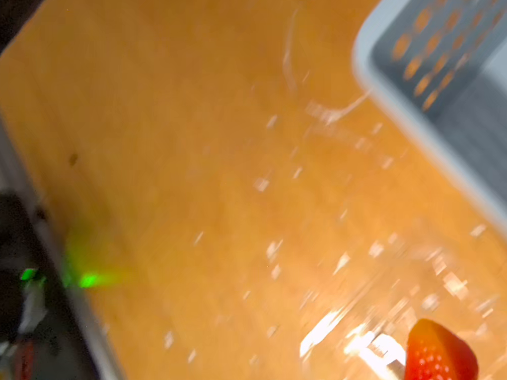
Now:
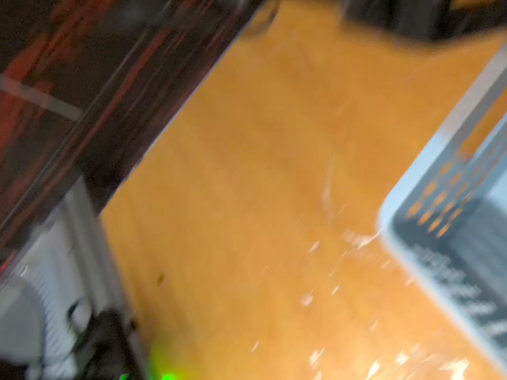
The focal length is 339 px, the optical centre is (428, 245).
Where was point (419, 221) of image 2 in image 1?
[405, 72]
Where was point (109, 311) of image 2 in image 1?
[5, 195]
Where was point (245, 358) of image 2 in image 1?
[186, 252]
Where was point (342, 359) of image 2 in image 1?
[304, 251]
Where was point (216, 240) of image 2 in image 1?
[145, 113]
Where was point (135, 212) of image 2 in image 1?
[33, 76]
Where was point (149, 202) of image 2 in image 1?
[51, 63]
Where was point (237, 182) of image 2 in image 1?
[170, 41]
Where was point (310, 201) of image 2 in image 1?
[266, 67]
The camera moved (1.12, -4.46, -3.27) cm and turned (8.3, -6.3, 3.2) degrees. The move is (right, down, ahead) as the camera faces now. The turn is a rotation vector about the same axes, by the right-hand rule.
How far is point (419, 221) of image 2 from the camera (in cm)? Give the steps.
Same point in image 1: (405, 72)
Lens distortion: small, but non-square pixels can throw off triangulation
Estimated depth ≈ 21.8 cm
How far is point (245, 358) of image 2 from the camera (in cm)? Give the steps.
Same point in image 1: (186, 252)
Lens distortion: small, but non-square pixels can throw off triangulation
Estimated depth ≈ 32.3 cm
